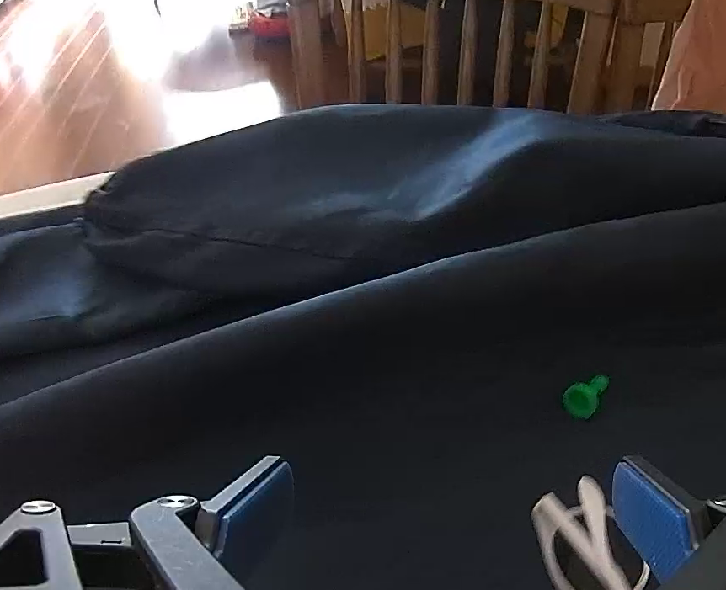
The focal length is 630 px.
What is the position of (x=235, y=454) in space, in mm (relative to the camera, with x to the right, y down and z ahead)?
(-57, 69, 269)

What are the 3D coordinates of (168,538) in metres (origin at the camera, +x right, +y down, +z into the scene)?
(-0.032, 0.038, 0.092)

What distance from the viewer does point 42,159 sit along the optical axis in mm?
1971

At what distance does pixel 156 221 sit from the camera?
347 millimetres

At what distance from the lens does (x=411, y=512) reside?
25.7 cm

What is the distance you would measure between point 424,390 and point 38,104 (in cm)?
253.7

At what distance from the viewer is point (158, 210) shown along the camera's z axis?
350mm

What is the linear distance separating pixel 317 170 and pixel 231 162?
53mm

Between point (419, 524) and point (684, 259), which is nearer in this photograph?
point (419, 524)

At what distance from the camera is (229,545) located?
0.11 m

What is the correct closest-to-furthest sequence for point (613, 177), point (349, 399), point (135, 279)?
point (349, 399) < point (613, 177) < point (135, 279)

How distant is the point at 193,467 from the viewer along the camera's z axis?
265 mm

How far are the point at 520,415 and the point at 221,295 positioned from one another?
164 mm

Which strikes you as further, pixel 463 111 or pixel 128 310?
pixel 463 111

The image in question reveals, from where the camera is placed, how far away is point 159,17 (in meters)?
2.75

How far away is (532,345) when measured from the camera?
28.5 centimetres

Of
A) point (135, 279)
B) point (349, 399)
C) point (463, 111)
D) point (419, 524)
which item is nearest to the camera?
point (419, 524)

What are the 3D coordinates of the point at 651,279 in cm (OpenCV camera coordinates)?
(13.9, -0.8, 28.4)

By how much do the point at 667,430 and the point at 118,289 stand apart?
305 millimetres

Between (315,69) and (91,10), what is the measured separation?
9.182 feet

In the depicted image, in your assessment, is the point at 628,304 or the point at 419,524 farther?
the point at 628,304

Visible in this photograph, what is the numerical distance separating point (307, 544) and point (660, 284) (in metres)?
0.20

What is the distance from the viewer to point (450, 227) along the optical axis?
0.32m
